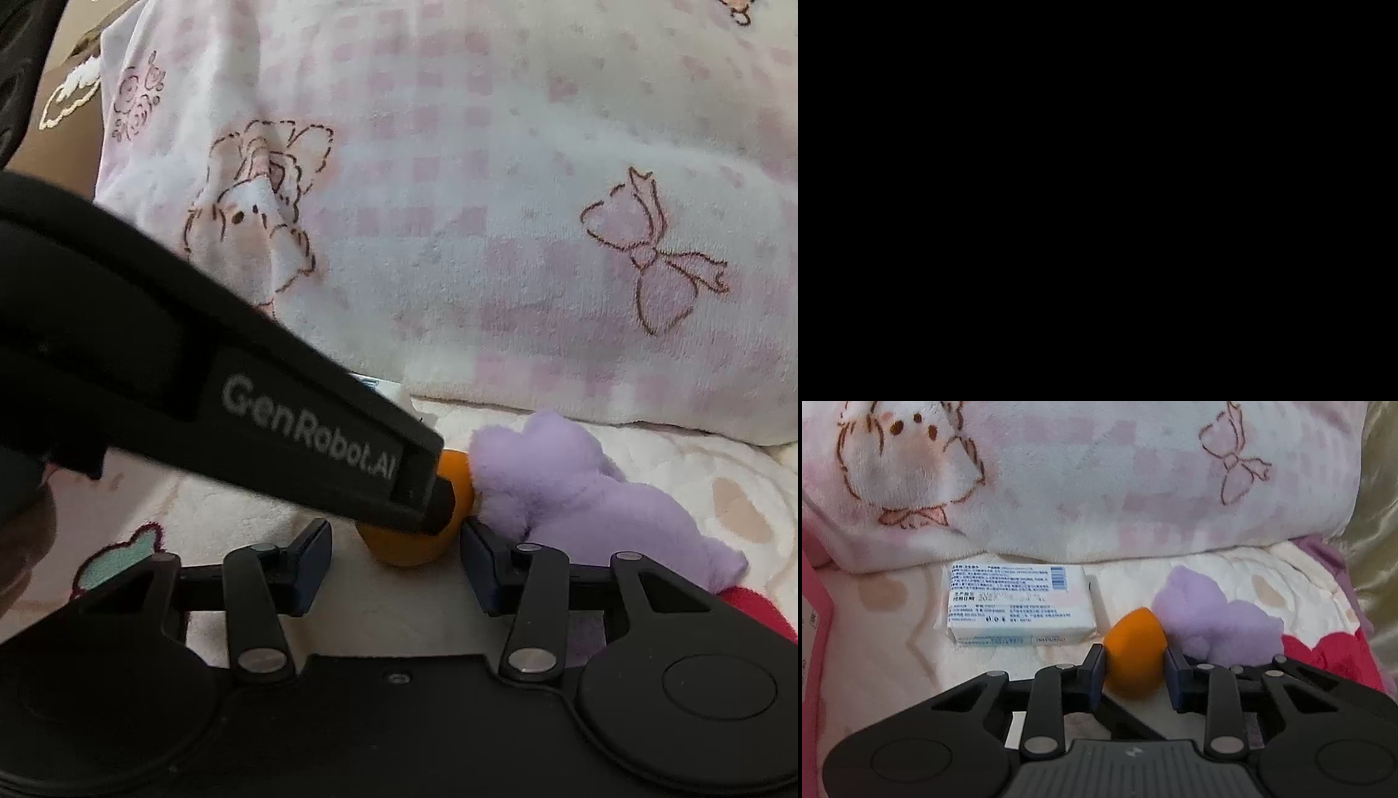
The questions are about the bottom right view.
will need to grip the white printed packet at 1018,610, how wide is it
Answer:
0.045m
